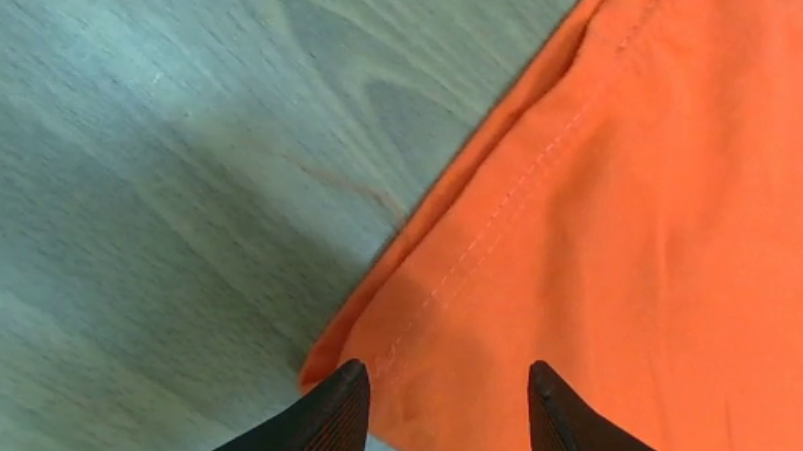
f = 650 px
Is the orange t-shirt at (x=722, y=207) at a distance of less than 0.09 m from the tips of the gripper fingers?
no
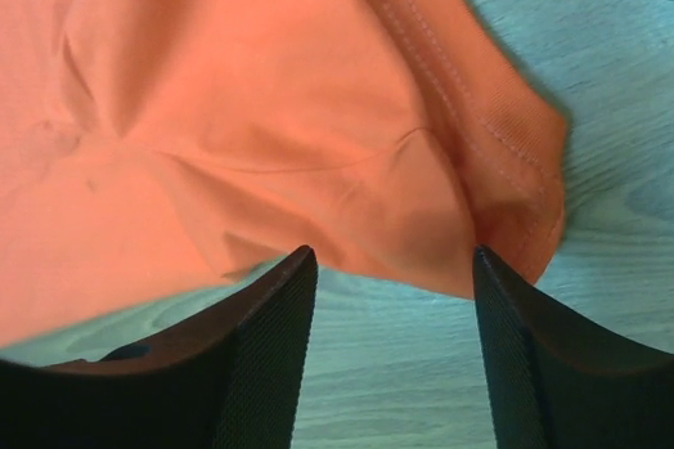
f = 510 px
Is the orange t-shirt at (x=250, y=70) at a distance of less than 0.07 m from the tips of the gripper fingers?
no
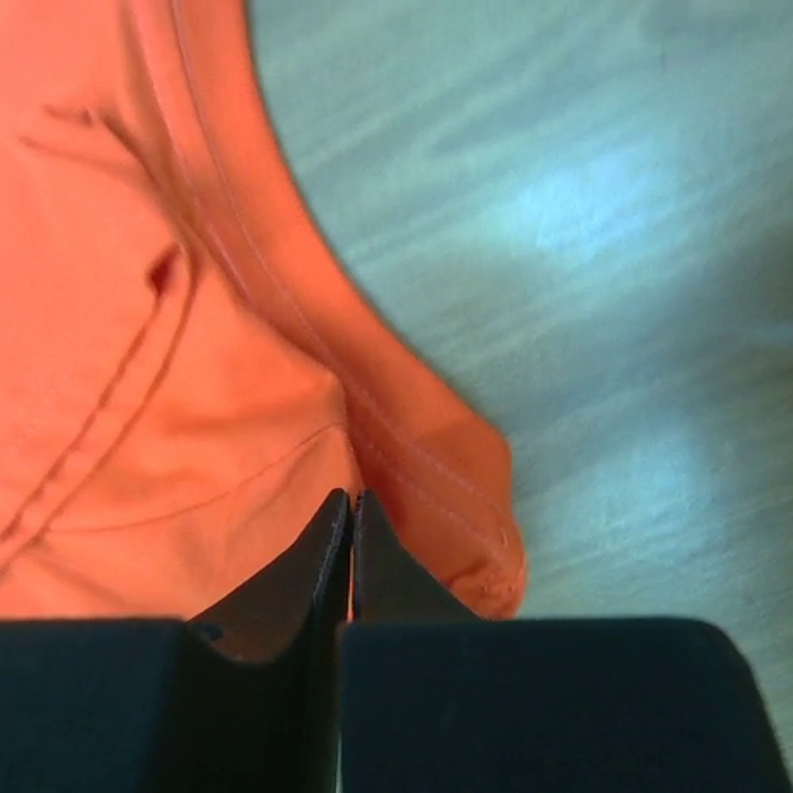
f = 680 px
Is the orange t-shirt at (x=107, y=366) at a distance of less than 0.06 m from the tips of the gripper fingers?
no
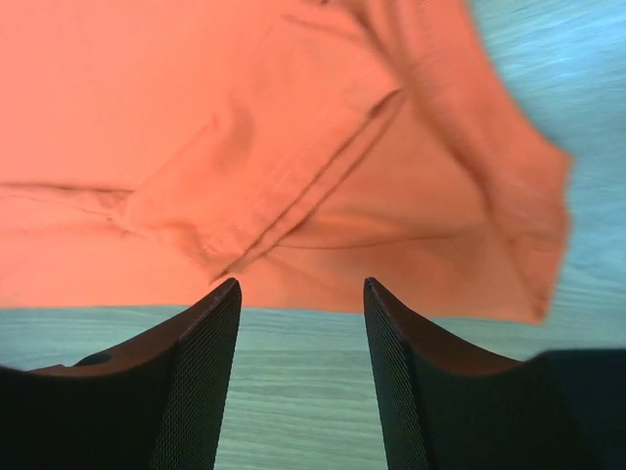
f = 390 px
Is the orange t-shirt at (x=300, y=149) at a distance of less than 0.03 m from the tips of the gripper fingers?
no
